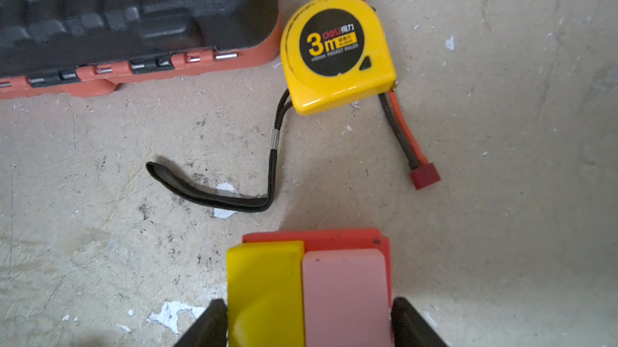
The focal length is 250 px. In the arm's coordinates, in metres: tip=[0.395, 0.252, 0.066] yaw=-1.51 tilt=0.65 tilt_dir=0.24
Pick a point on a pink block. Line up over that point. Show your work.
Pink block: pixel (346, 312)
Where the gripper would land: (305, 313)
Offset right in the picture ≈ 0.015 m
Offset up in the picture ≈ 0.003 m
Picture right, in the arm's axes = (cos(yaw), sin(yaw)) = (cos(-1.51), sin(-1.51)) = (0.061, -0.998)
Picture up, in the arm's axes = (-sin(yaw), cos(yaw)) = (0.998, 0.061)
Move = offset right · picture right + offset up · picture up = 0.015 · (0.061, -0.998) + 0.003 · (0.998, 0.061) = (0.004, -0.015) m
New position = tip + move = (0.395, 0.252) + (0.004, -0.015) = (0.399, 0.237) m
Distance to move = √(0.004² + (-0.015)²) = 0.016 m
Lined up already (within 0.02 m)? 0.016 < 0.02, so yes
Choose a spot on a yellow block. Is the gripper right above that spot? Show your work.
Yellow block: pixel (265, 289)
Where the gripper would land: (305, 313)
Offset right in the picture ≈ -0.013 m
Offset up in the picture ≈ 0.010 m
Picture right, in the arm's axes = (cos(yaw), sin(yaw)) = (cos(-1.51), sin(-1.51)) = (0.061, -0.998)
Picture up, in the arm's axes = (-sin(yaw), cos(yaw)) = (0.998, 0.061)
Move = offset right · picture right + offset up · picture up = -0.013 · (0.061, -0.998) + 0.010 · (0.998, 0.061) = (0.009, 0.014) m
New position = tip + move = (0.395, 0.252) + (0.009, 0.014) = (0.404, 0.266) m
Distance to move = √(0.009² + 0.014²) = 0.017 m
Lined up (within 0.02 m)? 0.017 < 0.02, so yes
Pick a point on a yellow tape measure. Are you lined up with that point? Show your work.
Yellow tape measure: pixel (336, 61)
Where the gripper would land: (305, 313)
Offset right in the picture ≈ 0.014 m
Offset up in the picture ≈ 0.110 m
Picture right, in the arm's axes = (cos(yaw), sin(yaw)) = (cos(-1.51), sin(-1.51)) = (0.061, -0.998)
Picture up, in the arm's axes = (-sin(yaw), cos(yaw)) = (0.998, 0.061)
Move = offset right · picture right + offset up · picture up = 0.014 · (0.061, -0.998) + 0.110 · (0.998, 0.061) = (0.111, -0.007) m
New position = tip + move = (0.395, 0.252) + (0.111, -0.007) = (0.506, 0.245) m
Distance to move = √(0.111² + (-0.007)²) = 0.111 m
Lined up (within 0.02 m)? 0.111 ≥ 0.02, so no
